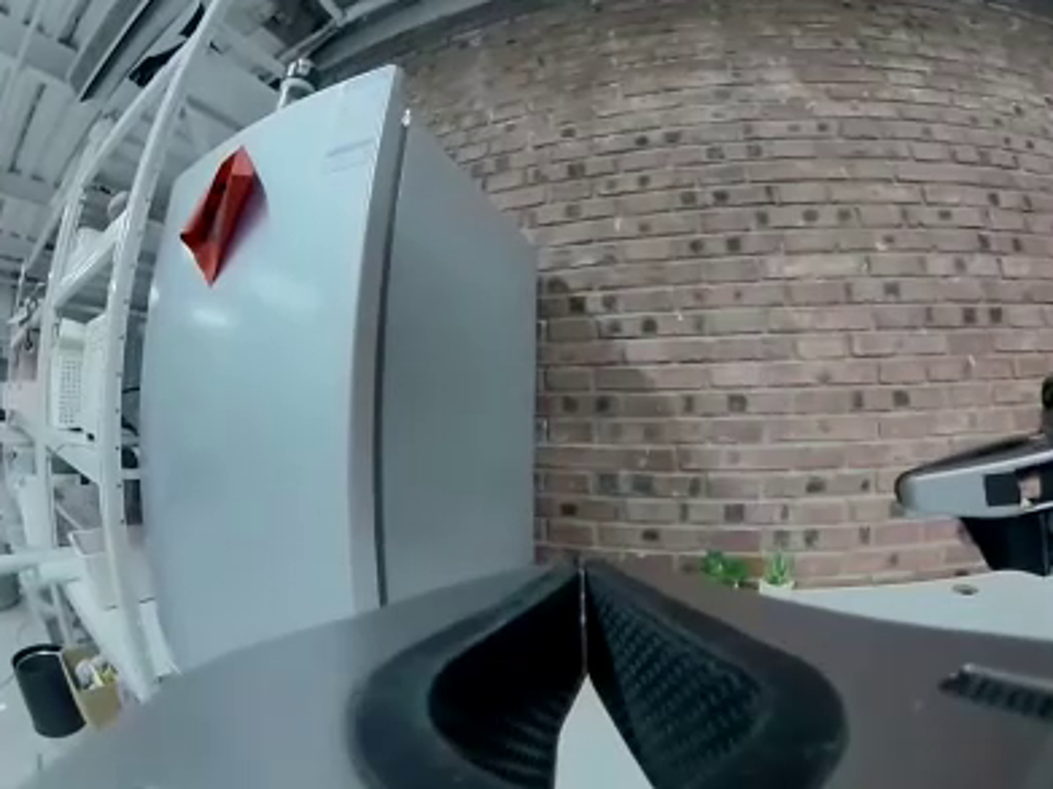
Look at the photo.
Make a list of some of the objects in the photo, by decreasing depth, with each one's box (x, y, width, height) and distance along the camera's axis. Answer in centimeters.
green plant: [700, 549, 49, 38], 72.1 cm
red cloth: [180, 148, 81, 137], 40.3 cm
white refrigerator: [140, 67, 396, 604], 33.7 cm

